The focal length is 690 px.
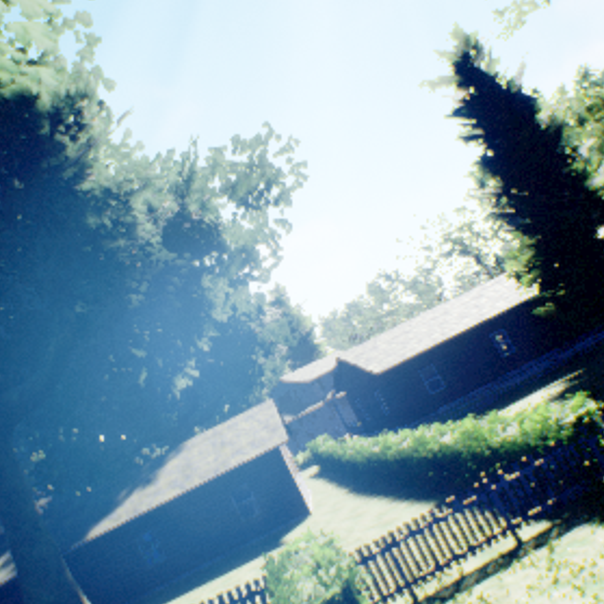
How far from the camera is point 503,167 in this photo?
41375mm

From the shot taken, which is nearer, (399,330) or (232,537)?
(232,537)

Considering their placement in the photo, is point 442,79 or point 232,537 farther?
point 442,79

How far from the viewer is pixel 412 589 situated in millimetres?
14338

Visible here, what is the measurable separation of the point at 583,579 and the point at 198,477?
23.3 meters

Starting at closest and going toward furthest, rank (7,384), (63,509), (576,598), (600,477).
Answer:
(576,598) → (600,477) → (7,384) → (63,509)

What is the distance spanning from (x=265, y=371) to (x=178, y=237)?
26.3 metres

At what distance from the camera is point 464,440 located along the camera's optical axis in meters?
20.7

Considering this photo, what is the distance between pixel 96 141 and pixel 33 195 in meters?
2.64

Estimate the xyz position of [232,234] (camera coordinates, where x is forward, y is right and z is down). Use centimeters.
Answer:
(2946, -308, -287)

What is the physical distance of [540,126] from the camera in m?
40.4

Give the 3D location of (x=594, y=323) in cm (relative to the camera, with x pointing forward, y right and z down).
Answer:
(4432, 1758, 132)

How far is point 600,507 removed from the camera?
1445 centimetres

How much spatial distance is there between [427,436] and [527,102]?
23.9 meters

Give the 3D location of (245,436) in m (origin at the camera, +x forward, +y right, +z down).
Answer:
(34.84, -2.99, 6.77)

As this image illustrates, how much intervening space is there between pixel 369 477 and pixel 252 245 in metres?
12.2

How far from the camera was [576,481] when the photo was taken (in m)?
15.6

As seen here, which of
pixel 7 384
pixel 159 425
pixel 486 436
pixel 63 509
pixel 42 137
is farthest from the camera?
pixel 159 425

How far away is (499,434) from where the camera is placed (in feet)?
60.7

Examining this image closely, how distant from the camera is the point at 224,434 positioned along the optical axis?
36560 millimetres

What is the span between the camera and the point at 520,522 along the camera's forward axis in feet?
49.5

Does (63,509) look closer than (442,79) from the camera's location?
Yes

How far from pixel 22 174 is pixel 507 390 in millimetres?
32831
